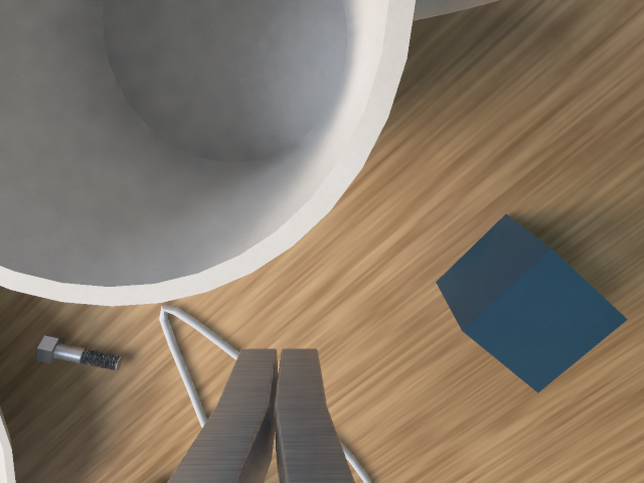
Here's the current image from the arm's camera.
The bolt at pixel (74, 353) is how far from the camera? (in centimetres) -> 17.6 centimeters
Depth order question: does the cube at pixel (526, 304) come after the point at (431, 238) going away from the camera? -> No
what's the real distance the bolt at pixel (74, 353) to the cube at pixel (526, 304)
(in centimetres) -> 16.0 centimeters
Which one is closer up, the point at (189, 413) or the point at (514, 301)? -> The point at (514, 301)
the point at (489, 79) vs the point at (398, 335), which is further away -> The point at (398, 335)
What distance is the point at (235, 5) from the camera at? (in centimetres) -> 13.9 centimeters
